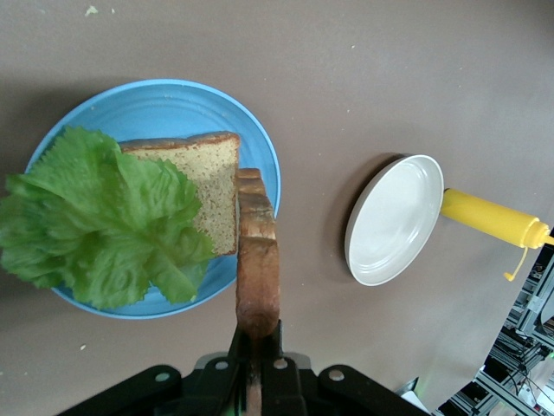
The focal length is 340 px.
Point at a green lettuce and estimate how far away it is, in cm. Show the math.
Position in the image: (99, 221)
Edge pixels: (76, 299), (136, 157)
Apparent span = sqrt((136 - 76)^2 + (299 - 157)^2) = 154 px
Physical span ≈ 10.9 cm
Depth = focal length * physical span / apparent span = 340 * 10.9 / 154 = 24.1 cm
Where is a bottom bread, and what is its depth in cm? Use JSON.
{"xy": [209, 185], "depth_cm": 27.2}
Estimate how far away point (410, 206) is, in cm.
52.3
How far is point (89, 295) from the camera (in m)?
0.23
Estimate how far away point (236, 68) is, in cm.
28.1
